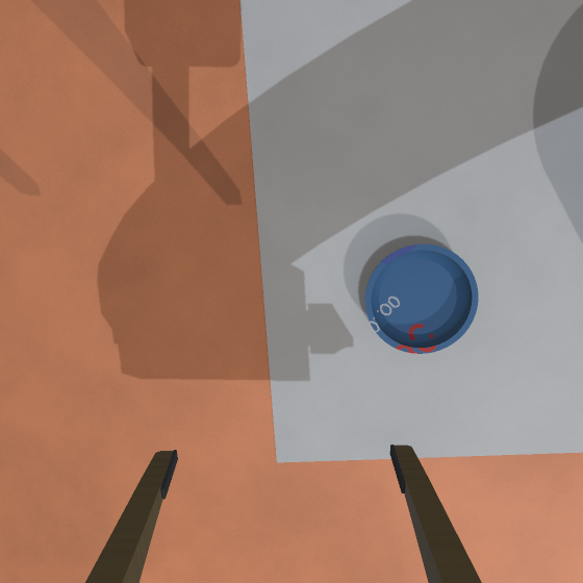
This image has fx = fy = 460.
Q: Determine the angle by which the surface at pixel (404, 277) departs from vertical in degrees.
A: 90 degrees
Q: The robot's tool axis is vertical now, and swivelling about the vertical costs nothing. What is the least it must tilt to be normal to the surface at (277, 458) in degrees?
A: 4 degrees
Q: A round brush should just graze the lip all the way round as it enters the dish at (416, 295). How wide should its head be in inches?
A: 1.8 inches
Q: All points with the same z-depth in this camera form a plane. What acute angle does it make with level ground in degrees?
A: 10 degrees
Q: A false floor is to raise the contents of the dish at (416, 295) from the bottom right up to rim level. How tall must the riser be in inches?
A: 0.3 inches
